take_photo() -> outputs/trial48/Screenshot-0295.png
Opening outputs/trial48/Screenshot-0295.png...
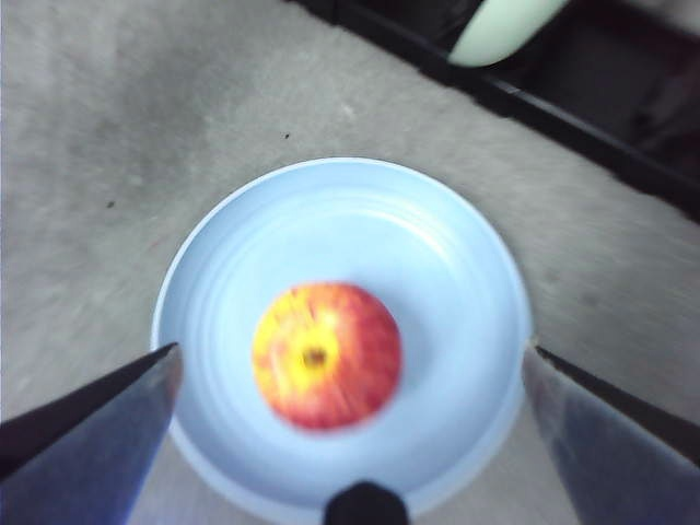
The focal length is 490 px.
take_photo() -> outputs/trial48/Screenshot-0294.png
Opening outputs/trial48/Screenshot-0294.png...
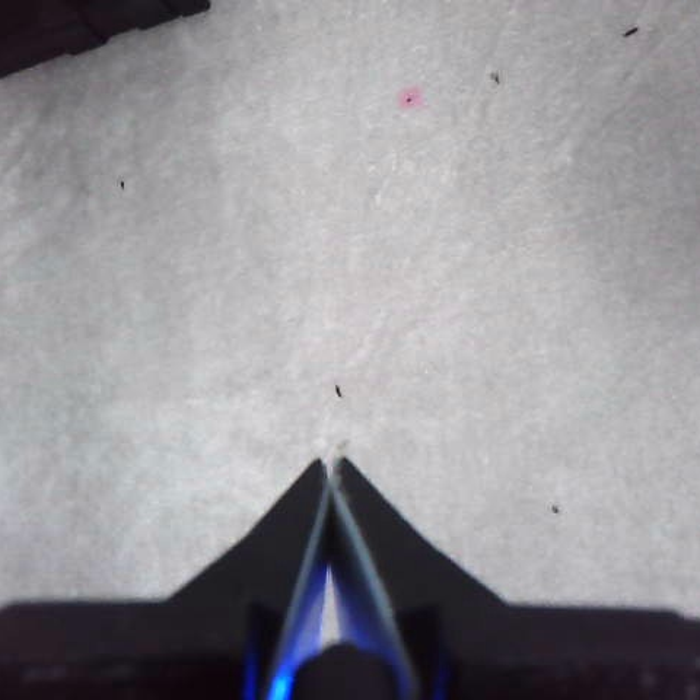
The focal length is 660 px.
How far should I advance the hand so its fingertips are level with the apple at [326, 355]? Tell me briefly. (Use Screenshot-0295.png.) About 0.070 meters along the axis.
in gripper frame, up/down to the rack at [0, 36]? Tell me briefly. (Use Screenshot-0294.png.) Estimate: 0.100 meters up.
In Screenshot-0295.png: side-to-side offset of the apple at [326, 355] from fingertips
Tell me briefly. 0.014 meters to the left, more or less.
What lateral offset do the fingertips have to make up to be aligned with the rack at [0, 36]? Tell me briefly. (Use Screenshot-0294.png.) Around 0.180 meters to the left.
